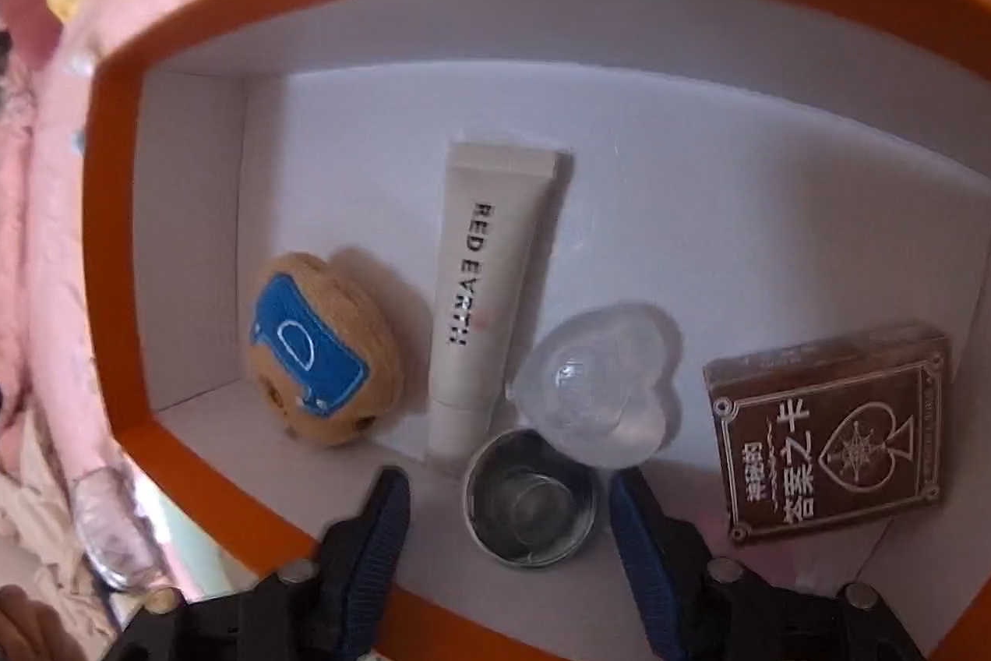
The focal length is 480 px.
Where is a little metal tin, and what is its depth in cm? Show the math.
Pixel: (532, 509)
Edges: (492, 554), (562, 454)
Apparent size = √((562 − 492)² + (554 − 454)²) = 122 px
Physical size ≈ 3.0 cm
Distance = focal length × physical size / apparent size = 480 × 3.0 / 122 = 11.8 cm
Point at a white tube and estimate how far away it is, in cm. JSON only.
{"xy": [485, 298], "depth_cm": 12.0}
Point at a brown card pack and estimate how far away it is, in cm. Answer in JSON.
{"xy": [832, 431], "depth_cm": 7.9}
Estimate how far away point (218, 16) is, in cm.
7.1
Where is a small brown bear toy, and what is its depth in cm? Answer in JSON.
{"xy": [322, 361], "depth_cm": 11.8}
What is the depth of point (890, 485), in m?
0.07
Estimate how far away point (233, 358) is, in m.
0.17
